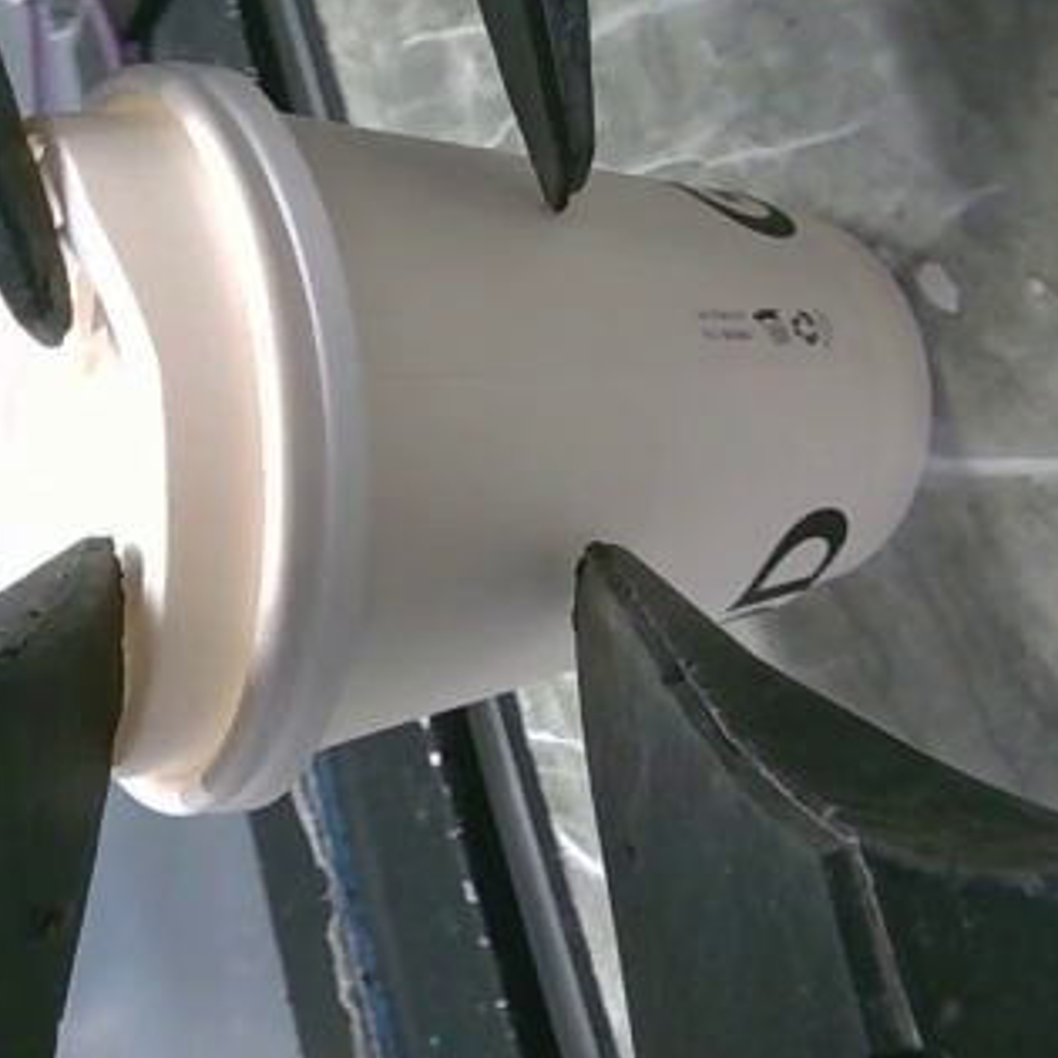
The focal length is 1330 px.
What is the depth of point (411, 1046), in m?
0.329
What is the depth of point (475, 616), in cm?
14.2
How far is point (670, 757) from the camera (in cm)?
10.2
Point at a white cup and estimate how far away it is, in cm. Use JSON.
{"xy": [357, 391], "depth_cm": 12.5}
